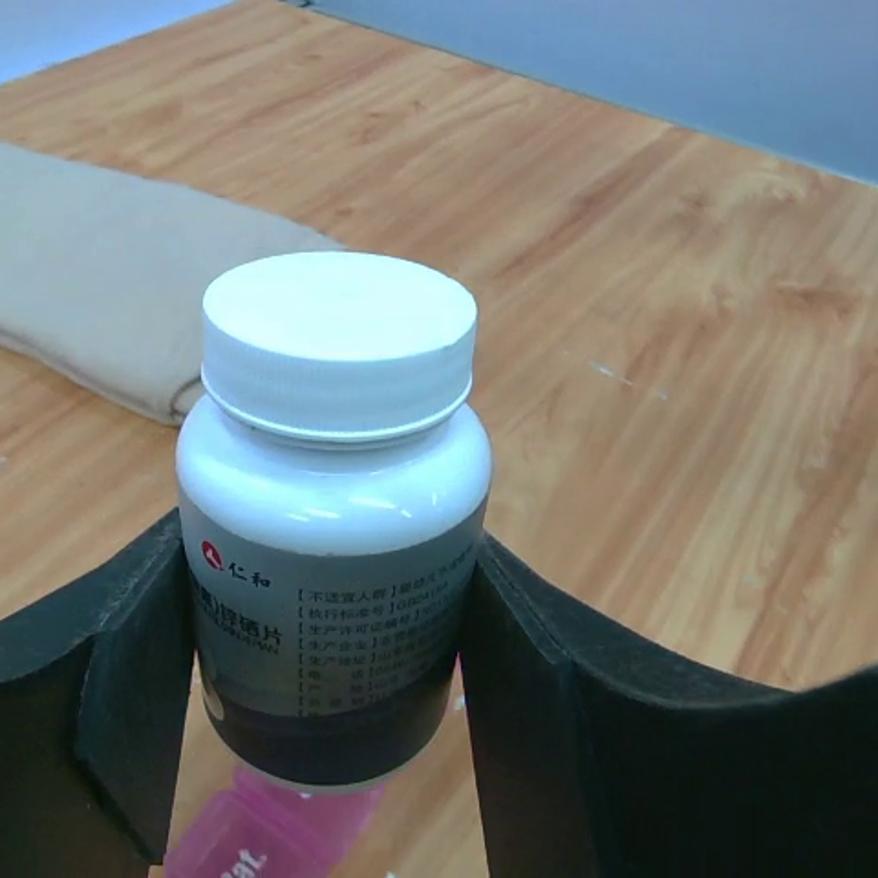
Q: how long is the white pill bottle located at 335,456 actually, not in the image
Measure in cm.
A: 8.8 cm
Q: What's the minimum gripper opening that fits around the cap located at 335,346 in cm?
A: 3.5 cm
Q: Would the white pill bottle located at 335,456 go between two walls 6.3 cm apart? Write 1 for yes and 0 for no.
A: 1
Q: What is the distance between the camera and the cap located at 335,346 in cm?
A: 8.7 cm
